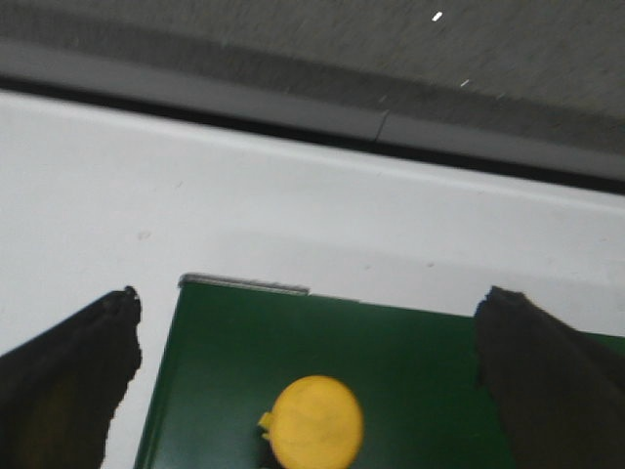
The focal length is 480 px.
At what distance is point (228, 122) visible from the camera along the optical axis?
0.44m

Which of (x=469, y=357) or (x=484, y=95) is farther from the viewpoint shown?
(x=484, y=95)

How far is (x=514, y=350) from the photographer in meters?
0.09

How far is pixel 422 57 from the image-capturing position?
0.38 m

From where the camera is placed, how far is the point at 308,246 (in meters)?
0.39

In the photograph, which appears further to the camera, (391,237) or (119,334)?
(391,237)

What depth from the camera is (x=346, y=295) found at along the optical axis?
1.217ft

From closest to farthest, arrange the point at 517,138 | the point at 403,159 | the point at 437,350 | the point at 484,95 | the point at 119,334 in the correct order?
the point at 119,334 < the point at 437,350 < the point at 484,95 < the point at 517,138 < the point at 403,159

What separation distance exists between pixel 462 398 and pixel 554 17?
0.28m

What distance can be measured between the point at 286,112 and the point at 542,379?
0.37 m

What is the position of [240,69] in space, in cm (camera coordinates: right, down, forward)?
(-5.7, -11.3, 37.9)

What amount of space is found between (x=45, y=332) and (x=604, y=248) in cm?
46.6

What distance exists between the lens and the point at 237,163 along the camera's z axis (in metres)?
0.42

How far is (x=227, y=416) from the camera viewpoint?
0.25 m

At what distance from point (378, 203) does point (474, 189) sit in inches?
3.78

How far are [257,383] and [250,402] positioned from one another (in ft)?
0.03

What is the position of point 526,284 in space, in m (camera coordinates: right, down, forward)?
(0.177, 0.060, 0.400)

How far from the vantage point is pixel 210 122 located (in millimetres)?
444

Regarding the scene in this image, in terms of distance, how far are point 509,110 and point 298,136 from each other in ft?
0.60

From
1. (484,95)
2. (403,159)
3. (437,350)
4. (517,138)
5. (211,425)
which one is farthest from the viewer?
(403,159)

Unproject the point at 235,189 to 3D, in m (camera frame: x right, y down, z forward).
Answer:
(-0.066, -0.020, 0.410)

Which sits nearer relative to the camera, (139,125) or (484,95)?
(484,95)

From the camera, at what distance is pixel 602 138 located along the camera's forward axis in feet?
1.34
